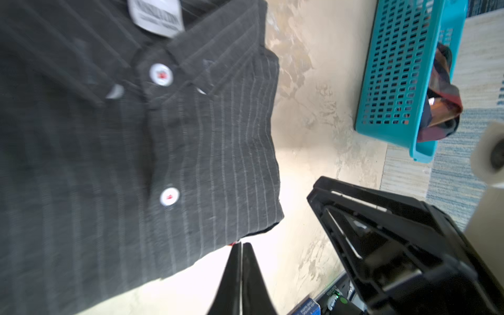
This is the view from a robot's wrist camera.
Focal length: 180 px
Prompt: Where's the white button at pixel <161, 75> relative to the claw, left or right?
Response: Left

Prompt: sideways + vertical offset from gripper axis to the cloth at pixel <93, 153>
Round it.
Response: Left: 8cm, up: 4cm

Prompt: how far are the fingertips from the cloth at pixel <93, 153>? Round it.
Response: 10cm

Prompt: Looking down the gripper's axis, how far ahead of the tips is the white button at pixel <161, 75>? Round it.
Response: 5cm

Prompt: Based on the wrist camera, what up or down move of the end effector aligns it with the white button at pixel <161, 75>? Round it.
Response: Up: 8cm

